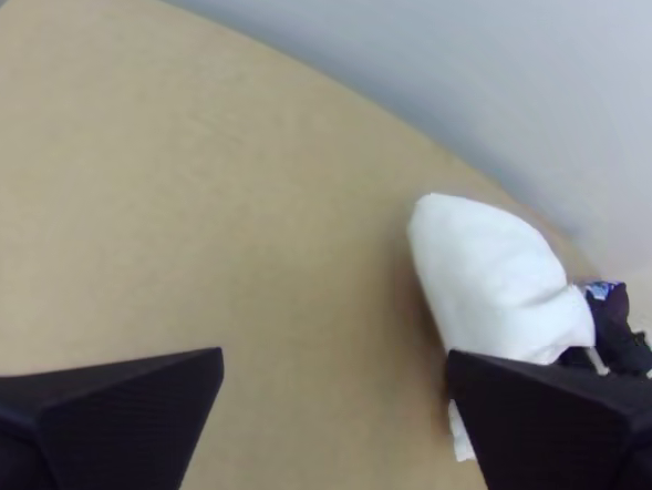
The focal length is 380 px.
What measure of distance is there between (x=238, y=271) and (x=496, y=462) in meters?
0.27

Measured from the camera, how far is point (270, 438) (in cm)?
28.4

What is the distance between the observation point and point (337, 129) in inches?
16.49

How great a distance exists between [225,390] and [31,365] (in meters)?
0.15

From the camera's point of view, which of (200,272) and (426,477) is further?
(426,477)

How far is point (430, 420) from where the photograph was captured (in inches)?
14.71

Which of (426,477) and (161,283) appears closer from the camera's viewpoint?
(161,283)

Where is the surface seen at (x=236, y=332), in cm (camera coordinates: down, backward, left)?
(7.0, -29.7, 7.3)

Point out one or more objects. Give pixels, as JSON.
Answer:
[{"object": "t-shirt", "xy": [494, 276]}]

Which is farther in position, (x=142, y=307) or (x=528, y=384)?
(x=142, y=307)

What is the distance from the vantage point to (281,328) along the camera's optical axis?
319 millimetres

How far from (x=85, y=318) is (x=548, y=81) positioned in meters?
0.57

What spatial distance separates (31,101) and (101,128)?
8.0 centimetres

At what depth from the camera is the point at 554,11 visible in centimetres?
31.6

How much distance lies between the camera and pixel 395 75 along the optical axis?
1.495 feet

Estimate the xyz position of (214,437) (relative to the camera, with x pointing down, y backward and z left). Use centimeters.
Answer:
(14.8, -26.1, 8.8)

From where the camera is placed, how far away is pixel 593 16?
30.0 cm

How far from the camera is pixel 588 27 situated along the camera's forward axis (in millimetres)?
317
